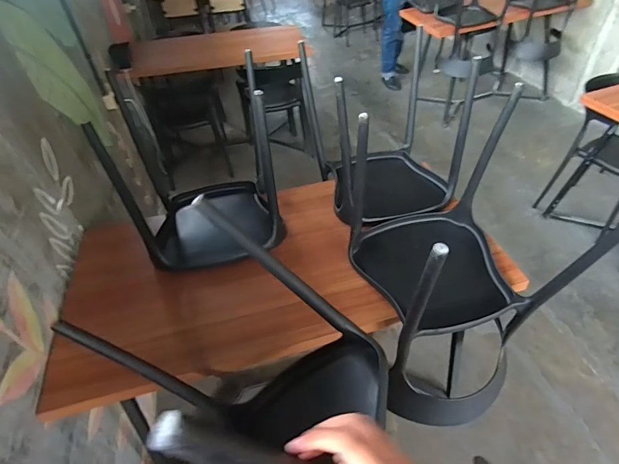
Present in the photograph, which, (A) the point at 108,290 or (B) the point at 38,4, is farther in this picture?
(B) the point at 38,4

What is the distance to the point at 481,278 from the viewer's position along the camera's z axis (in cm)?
106.2

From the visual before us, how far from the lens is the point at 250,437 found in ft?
2.812

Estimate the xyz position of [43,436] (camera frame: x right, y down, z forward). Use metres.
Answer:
(-0.578, 0.445, 0.835)

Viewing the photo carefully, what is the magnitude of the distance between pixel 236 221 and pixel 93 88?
1270mm

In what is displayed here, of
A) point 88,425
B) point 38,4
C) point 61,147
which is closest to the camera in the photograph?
point 88,425

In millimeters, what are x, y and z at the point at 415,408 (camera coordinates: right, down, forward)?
(287, 478, 1016)

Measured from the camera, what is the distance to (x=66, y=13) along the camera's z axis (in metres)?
1.830

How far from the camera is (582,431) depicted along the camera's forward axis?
140.0cm

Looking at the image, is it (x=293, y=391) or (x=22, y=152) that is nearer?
(x=293, y=391)

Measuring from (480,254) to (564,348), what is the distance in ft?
3.118

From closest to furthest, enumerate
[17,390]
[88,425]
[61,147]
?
[17,390] < [88,425] < [61,147]

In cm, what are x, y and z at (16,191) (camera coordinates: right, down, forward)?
(-77.8, -10.8, 102.1)

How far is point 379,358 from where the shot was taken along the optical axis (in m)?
0.680

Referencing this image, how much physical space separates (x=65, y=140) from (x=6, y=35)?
33.7cm

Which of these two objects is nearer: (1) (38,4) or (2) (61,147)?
(2) (61,147)

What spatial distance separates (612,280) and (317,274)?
5.577 ft

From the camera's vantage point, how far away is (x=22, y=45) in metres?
1.254

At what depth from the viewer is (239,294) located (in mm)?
1050

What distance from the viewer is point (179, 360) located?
860 mm

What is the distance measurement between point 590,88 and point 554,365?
131.0 cm

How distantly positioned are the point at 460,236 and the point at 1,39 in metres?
1.456

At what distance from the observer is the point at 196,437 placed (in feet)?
0.717
